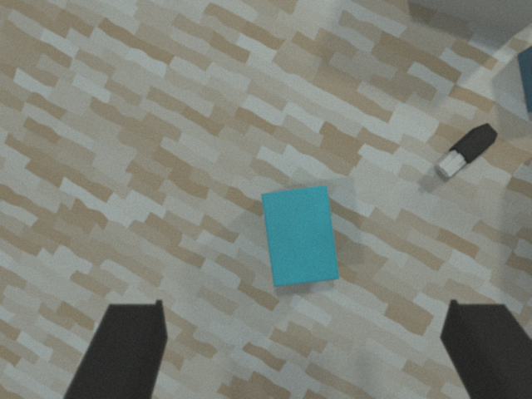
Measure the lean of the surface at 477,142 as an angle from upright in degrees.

about 90°

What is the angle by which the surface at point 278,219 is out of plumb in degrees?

about 90°

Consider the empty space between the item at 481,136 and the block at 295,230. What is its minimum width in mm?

about 80 mm

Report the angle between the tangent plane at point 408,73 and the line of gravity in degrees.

about 90°

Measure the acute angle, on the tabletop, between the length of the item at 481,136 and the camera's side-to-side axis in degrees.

about 42°

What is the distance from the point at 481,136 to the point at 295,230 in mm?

about 142 mm

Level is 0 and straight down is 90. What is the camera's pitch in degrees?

about 85°

